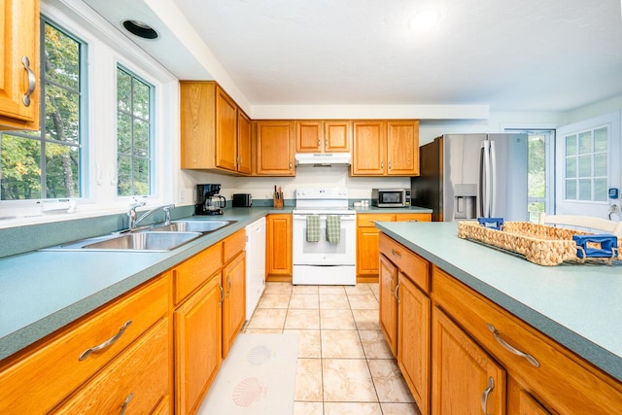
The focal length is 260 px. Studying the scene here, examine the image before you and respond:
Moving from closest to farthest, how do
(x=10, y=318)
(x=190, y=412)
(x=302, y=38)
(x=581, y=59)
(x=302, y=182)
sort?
1. (x=10, y=318)
2. (x=190, y=412)
3. (x=302, y=38)
4. (x=581, y=59)
5. (x=302, y=182)

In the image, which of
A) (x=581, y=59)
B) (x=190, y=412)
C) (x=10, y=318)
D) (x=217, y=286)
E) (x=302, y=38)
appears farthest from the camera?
(x=581, y=59)

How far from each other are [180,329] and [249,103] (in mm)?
2887

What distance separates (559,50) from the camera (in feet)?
6.89

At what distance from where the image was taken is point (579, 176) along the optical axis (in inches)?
123

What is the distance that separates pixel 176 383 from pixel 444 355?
1041 mm

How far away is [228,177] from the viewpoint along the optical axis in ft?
11.3

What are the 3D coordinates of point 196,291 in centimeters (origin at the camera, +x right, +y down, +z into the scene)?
(-53, 39, 121)

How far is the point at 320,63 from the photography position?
229 cm

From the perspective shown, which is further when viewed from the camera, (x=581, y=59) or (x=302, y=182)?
(x=302, y=182)

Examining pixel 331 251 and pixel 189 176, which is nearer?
pixel 189 176

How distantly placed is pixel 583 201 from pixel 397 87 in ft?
8.61

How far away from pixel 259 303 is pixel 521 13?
302 centimetres

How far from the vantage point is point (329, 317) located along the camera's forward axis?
7.44ft

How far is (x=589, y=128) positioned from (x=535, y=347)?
384cm

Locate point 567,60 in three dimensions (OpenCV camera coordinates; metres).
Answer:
(2.26, -1.29, 2.28)

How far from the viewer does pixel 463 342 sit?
32.6 inches

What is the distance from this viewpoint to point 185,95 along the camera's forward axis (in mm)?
2176

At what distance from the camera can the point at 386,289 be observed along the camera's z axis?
1677 mm

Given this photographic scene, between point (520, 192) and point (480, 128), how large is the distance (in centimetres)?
134

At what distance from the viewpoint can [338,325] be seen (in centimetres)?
213

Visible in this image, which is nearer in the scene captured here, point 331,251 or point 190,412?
point 190,412

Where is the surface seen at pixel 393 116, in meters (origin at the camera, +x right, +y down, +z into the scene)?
(1.07, -1.19, 3.35)
